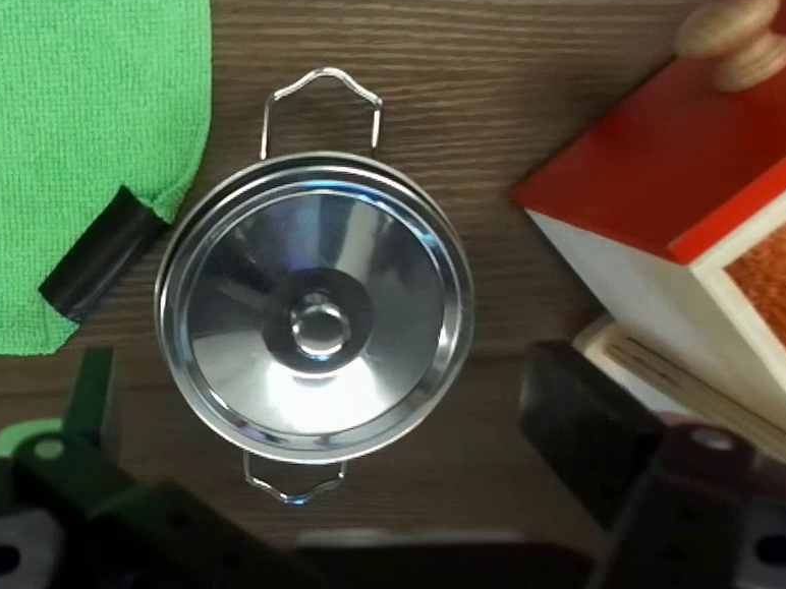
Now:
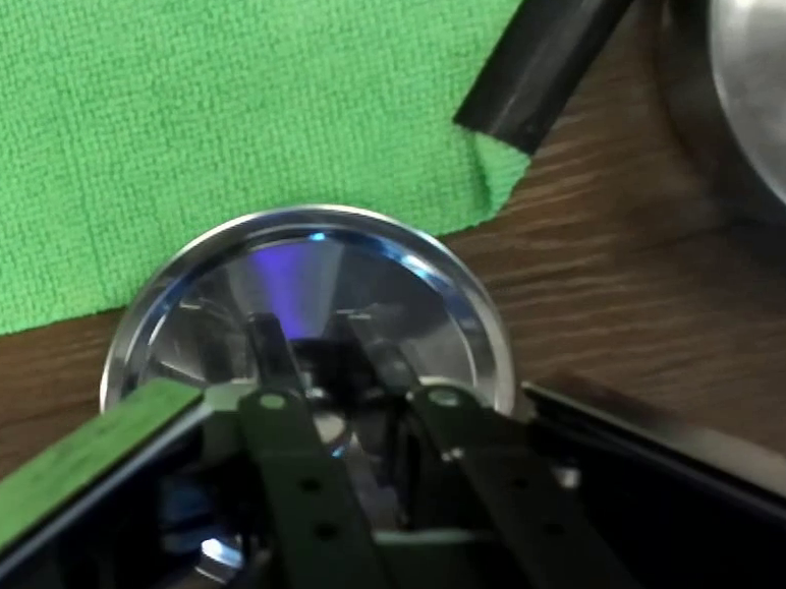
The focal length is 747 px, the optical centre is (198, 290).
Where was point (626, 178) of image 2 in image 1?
[138, 345]
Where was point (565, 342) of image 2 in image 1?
hidden
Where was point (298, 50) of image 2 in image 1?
out of view
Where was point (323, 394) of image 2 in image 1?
moved
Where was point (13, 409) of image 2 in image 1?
out of view
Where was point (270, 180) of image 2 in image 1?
out of view
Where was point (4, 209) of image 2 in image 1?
out of view
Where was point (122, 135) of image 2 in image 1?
out of view
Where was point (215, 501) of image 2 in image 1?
on the gripper
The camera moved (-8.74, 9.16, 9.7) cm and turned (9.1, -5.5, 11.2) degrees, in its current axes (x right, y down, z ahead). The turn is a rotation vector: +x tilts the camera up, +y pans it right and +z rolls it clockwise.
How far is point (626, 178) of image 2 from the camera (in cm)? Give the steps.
Match in image 1: (138, 345)
Lens distortion: small
With the camera's turn undone = (138, 345) rotated by (-9.1, 5.5, -11.2) degrees = (233, 470)
Parallax in x = 233 - 626 = -393 px
Pixels from centre = 233 - 198 = 35 px
Depth = (focal length * move right - pixels from centre * move ahead) / parallax = (747 * (-8.74) - 35 * 9.7) / (-393) = (-6528.78 - 339.5) / (-393) = -6868.28 / (-393) = 17.5 cm
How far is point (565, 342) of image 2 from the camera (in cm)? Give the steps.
Match in image 1: hidden, so can't triangulate
Depth by eye: about 18.1 cm
